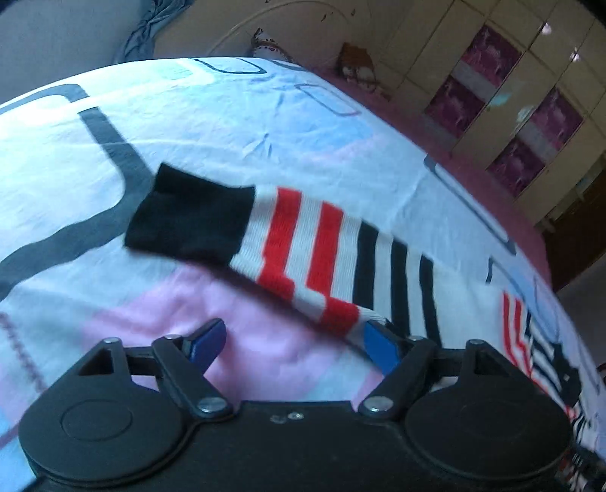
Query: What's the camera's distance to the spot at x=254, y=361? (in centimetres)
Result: 13.8 cm
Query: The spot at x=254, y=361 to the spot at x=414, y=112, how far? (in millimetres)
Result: 2520 mm
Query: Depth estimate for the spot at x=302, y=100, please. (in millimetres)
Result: 365 mm
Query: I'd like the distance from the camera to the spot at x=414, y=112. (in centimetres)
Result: 204.3 cm
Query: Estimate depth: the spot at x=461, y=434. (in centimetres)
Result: 4.4 cm
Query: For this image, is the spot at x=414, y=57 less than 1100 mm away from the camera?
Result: No
